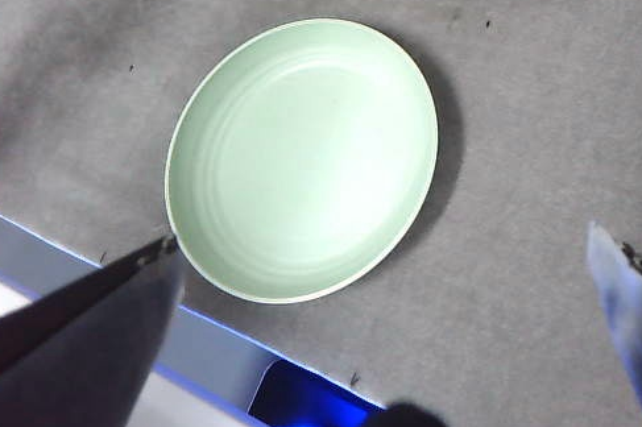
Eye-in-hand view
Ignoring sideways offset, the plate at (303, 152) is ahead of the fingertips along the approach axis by 26.8 cm.
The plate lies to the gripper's left.
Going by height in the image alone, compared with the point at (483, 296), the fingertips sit higher.
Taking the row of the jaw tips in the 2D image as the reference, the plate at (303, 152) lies above it.
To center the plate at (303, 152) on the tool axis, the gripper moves 6.2 cm left and 8.8 cm down.
